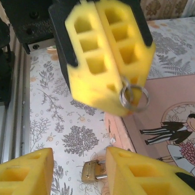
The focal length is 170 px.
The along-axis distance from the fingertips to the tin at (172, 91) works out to 16.8 centimeters.
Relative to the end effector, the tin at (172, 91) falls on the right.
